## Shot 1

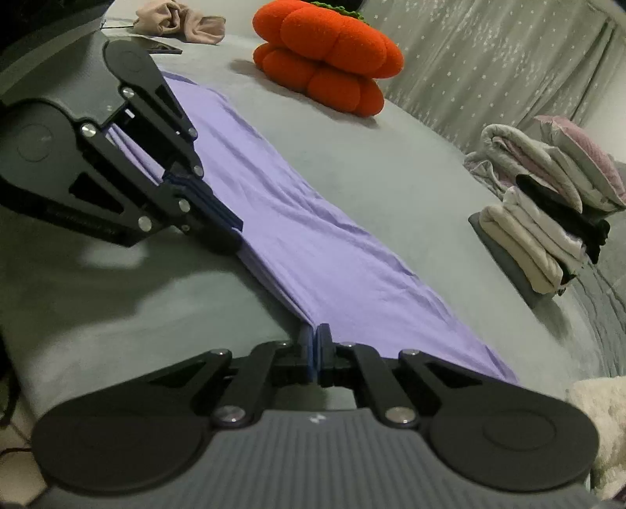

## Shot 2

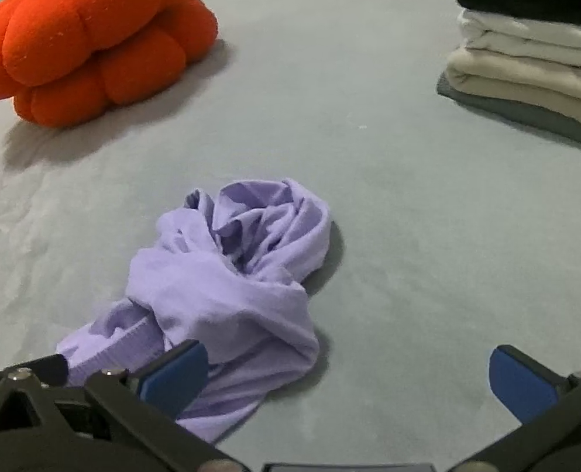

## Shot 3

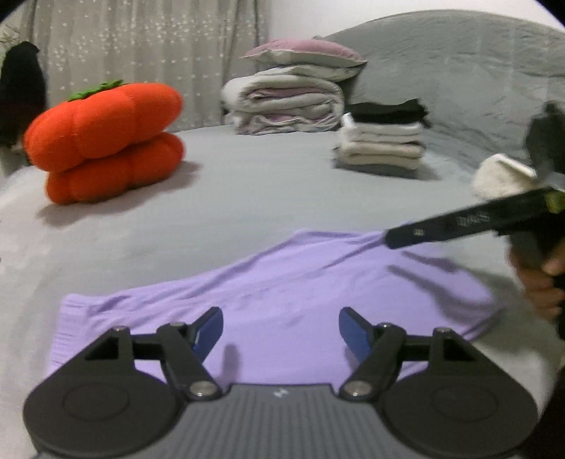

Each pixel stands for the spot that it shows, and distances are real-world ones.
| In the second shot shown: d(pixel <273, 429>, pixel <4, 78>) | 558mm |
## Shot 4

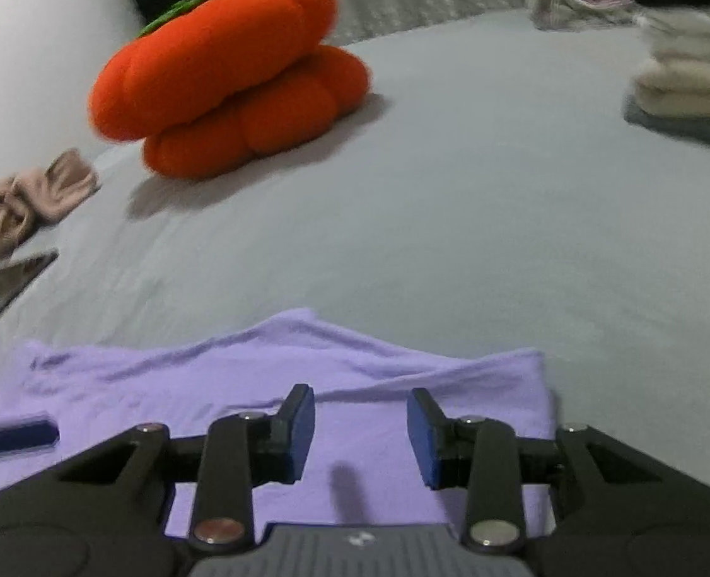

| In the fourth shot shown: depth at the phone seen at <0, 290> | 554mm |
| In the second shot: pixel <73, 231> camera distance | 413mm |
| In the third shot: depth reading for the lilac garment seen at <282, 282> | 235mm |
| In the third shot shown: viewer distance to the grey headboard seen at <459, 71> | 626mm |
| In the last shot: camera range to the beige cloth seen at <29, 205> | 769mm |
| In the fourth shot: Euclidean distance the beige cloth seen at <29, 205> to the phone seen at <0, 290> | 302mm |
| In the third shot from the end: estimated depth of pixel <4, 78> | 474mm |
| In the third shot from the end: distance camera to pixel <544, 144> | 369mm |
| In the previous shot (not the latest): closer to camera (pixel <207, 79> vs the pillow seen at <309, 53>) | the pillow seen at <309, 53> |
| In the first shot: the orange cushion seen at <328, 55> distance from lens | 509mm |
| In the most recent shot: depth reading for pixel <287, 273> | 337mm |
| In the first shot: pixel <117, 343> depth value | 109mm |
